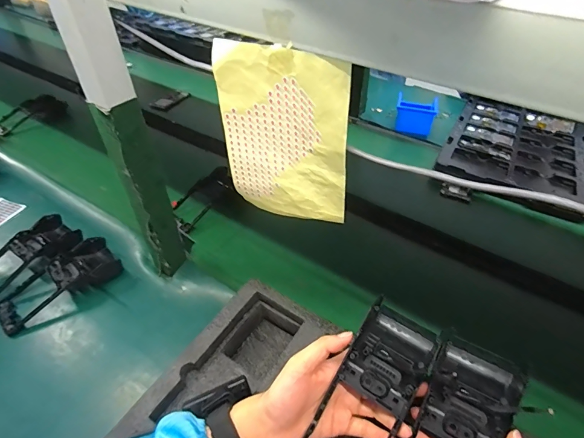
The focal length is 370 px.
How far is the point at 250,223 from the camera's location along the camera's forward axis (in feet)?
2.57

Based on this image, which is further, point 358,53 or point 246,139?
point 246,139

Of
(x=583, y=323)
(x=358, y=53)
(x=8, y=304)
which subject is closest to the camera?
(x=358, y=53)

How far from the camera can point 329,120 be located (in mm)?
303

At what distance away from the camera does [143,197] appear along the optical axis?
0.51 metres

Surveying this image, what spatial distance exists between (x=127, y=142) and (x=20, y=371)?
0.36 metres

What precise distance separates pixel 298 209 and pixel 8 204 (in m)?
0.69

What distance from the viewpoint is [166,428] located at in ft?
1.12

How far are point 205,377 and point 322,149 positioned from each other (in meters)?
0.32

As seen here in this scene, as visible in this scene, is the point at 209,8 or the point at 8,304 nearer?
the point at 209,8

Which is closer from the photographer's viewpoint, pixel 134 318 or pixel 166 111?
pixel 134 318

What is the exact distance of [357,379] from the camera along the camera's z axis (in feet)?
1.15

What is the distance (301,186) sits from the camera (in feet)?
1.22

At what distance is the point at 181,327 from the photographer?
1.891 feet

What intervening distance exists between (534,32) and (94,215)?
2.429 feet

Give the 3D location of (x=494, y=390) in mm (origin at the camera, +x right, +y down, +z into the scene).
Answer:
(198, 167, 345)

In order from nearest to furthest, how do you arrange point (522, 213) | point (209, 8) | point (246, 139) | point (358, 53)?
point (358, 53) → point (209, 8) → point (246, 139) → point (522, 213)

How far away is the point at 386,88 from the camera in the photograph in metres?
1.36

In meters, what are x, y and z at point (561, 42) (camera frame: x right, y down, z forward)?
(0.138, -0.091, 0.179)

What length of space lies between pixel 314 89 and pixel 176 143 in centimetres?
71.7

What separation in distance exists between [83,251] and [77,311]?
4.04 inches

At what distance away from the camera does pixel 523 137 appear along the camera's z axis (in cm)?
95.4

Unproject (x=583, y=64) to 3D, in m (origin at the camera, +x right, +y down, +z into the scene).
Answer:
(0.150, -0.080, 0.179)
